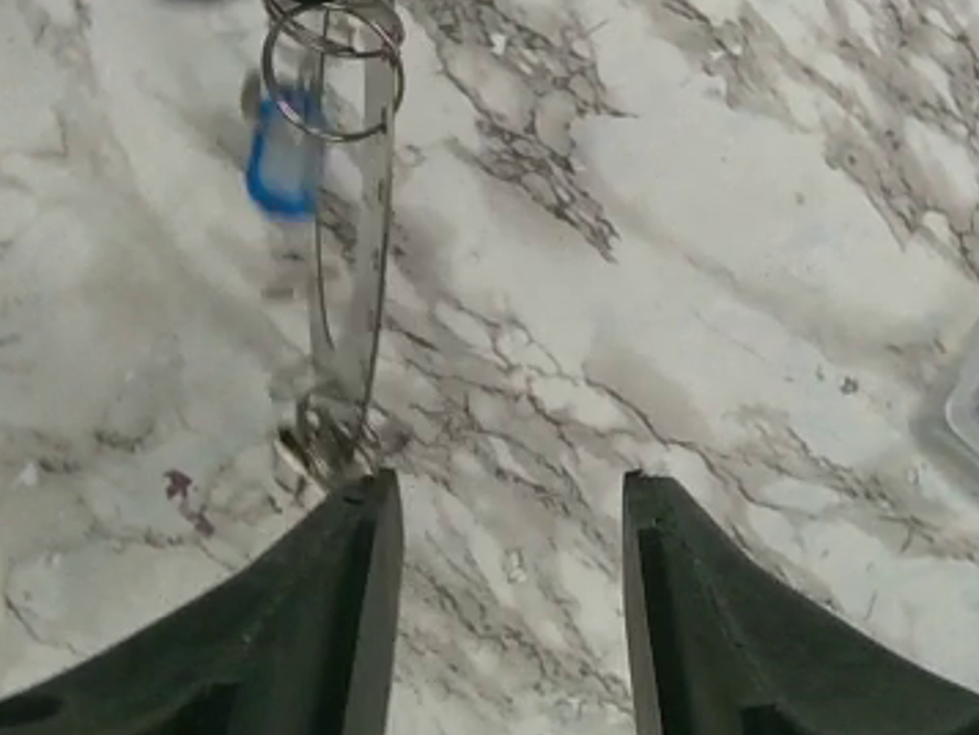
The blue-headed key seen at column 286, row 160 sits 10.2 inches from the gripper's fingertips.
